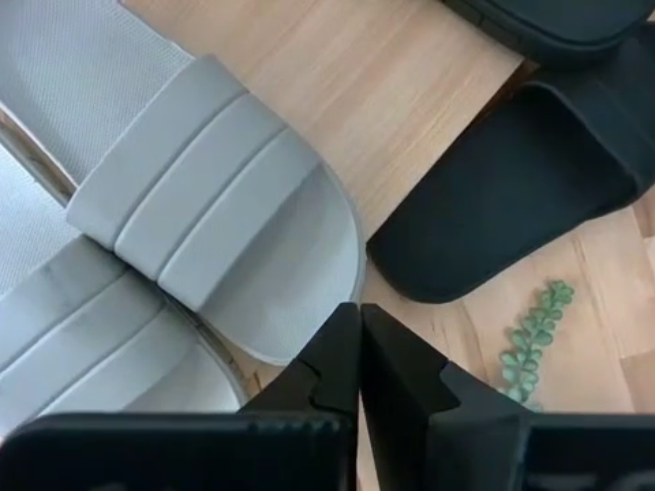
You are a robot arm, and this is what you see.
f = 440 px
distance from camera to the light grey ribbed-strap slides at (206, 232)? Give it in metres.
0.196 metres
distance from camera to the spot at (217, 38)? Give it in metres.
0.258 metres
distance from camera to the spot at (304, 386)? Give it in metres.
0.065 metres
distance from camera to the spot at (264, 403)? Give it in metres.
0.061 metres
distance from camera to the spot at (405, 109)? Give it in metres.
0.260 metres
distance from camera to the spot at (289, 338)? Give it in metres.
0.220 metres
